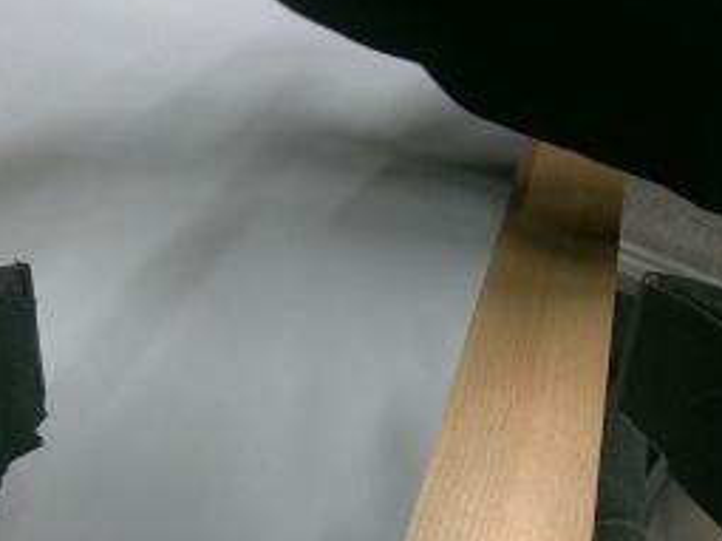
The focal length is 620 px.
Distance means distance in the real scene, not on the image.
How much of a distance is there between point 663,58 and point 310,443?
142 millimetres

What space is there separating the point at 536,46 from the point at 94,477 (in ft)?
0.551

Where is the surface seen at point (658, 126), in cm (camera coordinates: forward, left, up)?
(19.6, -8.7, 4.3)

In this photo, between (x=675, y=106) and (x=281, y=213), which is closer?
(x=675, y=106)

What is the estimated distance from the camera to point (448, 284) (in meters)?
0.219

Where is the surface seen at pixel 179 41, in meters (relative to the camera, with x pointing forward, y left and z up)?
(0.300, 0.092, 0.116)

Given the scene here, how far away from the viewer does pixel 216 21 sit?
323mm

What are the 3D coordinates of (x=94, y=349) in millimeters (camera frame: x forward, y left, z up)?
(165, 75, -23)

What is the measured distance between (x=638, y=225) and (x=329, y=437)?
1385mm

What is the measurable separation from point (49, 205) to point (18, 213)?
1.1 centimetres

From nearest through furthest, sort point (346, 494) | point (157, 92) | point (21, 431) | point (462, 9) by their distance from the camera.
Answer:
point (21, 431), point (346, 494), point (462, 9), point (157, 92)

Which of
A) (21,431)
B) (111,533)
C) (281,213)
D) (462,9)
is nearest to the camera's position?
(21,431)

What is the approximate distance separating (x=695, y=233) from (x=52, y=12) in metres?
1.424

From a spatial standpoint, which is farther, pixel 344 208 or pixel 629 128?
pixel 344 208

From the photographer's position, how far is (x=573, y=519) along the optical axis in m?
0.182

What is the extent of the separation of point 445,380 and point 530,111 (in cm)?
8.9

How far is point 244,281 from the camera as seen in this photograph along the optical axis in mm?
196

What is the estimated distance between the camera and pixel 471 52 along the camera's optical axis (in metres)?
0.192

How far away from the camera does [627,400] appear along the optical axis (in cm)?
9.6

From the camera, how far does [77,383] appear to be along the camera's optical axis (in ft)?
0.512

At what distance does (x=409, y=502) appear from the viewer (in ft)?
0.519

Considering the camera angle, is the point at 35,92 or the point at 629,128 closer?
the point at 629,128

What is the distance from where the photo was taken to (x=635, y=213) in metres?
1.436
